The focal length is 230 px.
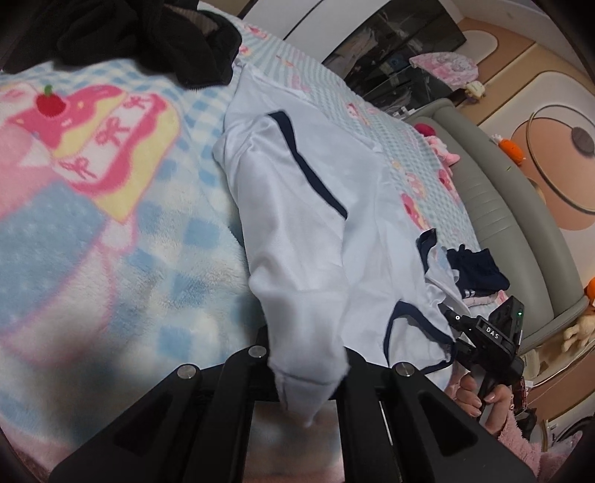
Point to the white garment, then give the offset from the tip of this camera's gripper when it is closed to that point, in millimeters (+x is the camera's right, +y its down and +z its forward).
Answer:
(305,208), offset (10, -60, 21)

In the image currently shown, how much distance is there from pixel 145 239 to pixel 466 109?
1.967 meters

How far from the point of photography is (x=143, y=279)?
0.081m

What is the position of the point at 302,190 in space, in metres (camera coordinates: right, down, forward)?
(0.008, -0.043, 0.173)

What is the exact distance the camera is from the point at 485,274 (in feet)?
1.320

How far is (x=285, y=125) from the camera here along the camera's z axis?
0.587ft

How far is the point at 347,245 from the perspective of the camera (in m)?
0.178

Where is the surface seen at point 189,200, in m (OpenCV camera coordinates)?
(-0.055, -0.025, 0.115)

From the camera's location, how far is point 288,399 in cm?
7.5

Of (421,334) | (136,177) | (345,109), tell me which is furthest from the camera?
(345,109)

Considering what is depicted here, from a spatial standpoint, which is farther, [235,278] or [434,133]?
[434,133]

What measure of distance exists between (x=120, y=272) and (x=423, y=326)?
261mm

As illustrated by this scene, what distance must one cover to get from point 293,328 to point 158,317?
5.5 centimetres

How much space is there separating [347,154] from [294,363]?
12.76 inches

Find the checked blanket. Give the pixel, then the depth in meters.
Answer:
(123, 238), 0.080 meters

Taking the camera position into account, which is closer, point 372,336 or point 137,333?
point 137,333

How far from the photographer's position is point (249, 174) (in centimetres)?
13.7

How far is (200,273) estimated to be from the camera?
101 millimetres

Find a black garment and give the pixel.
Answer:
(149, 37)

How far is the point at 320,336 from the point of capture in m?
0.082
